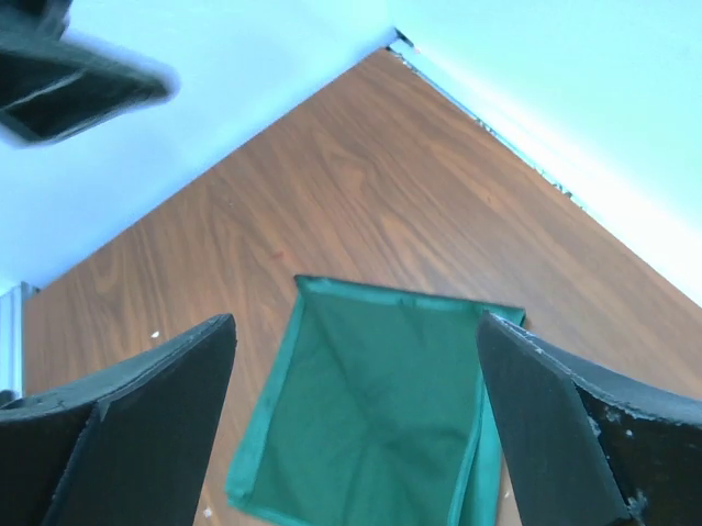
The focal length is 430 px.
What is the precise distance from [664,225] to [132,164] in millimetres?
684

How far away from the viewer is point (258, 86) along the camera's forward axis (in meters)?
0.66

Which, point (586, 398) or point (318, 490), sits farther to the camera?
point (318, 490)

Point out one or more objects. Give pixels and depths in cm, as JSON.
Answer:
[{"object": "napkin", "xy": [372, 406], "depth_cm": 40.8}, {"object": "cloth", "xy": [356, 423], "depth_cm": 40.6}]

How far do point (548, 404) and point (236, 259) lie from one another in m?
0.52

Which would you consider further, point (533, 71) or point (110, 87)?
point (533, 71)

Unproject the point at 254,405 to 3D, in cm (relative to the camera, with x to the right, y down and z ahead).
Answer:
(-10.2, 15.1, 45.6)

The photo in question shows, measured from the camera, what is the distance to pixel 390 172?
21.33 inches

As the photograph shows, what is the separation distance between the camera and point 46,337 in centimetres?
63.8

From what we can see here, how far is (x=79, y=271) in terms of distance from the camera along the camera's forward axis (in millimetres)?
685

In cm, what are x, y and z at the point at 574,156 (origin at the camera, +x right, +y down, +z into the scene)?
(23.2, -11.1, 44.4)

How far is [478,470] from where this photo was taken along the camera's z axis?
0.35m

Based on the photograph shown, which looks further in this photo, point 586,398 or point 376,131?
point 376,131

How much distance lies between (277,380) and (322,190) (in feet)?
0.82

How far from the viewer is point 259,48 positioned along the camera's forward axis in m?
0.62

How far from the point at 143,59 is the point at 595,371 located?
647mm

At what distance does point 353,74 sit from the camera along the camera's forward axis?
26.20 inches

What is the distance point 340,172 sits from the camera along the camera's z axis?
1.882 ft
